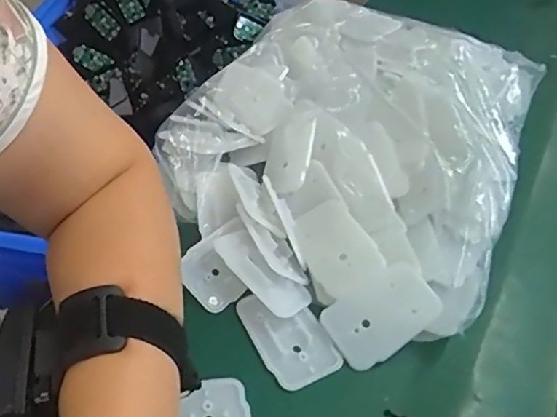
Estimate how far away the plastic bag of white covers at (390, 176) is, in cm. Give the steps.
Endpoints: (161, 127), (502, 227)
Real size ≈ 30.1 cm
Size in the image = √((502 − 161)² + (227 − 127)²) = 355 px
Focal length ≈ 550 px
Depth = focal length × real size / size in the image = 550 × 30.1 / 355 = 46.6 cm
